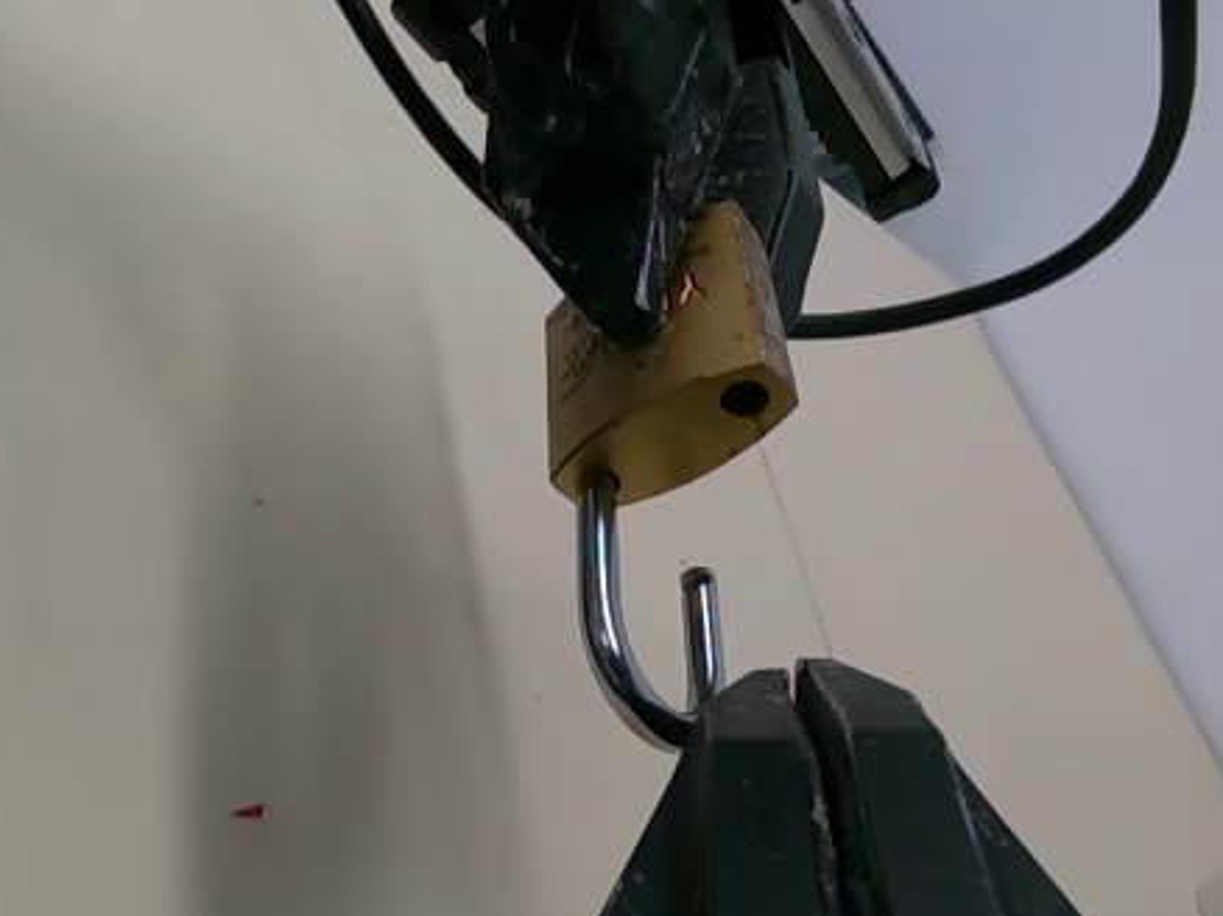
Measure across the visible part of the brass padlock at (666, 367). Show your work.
Actual size ≈ 3.1 cm
Edge pixels: (550, 442), (776, 297)
Apparent size = sqrt((776 - 550)^2 + (442 - 297)^2) = 269 px
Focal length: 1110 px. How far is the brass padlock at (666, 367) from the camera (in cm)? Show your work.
Distance = focal length * actual size / apparent size = 1110 * 3.1 / 269 = 12.8 cm
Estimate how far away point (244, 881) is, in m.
0.210
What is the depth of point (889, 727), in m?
0.078
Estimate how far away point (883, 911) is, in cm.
6.5
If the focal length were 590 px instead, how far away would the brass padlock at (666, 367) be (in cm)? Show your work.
Distance = focal length * actual size / apparent size = 590 * 3.1 / 269 = 6.8 cm
